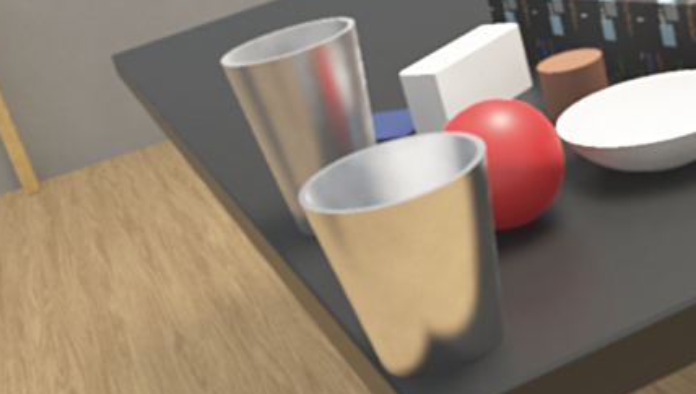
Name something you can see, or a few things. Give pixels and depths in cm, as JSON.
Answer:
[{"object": "ball", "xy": [514, 157], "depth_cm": 53.0}, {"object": "cylinder", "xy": [571, 80], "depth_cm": 68.5}]

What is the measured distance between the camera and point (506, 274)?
520 mm

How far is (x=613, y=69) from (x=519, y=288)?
0.977 feet

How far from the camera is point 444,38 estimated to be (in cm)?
100.9

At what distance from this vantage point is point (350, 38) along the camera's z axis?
60.8 cm

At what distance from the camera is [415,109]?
2.438 feet

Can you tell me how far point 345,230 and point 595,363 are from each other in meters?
0.115

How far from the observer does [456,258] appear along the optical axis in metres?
0.430

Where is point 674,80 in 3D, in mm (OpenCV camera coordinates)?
(189, -67, 631)

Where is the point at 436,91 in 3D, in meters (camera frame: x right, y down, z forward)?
(0.058, -0.069, 0.722)

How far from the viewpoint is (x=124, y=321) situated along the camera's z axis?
2.232m

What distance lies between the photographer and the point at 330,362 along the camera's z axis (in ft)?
5.940

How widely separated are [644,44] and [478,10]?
382 mm

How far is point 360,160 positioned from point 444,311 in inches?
3.30

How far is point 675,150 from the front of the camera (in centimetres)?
55.0
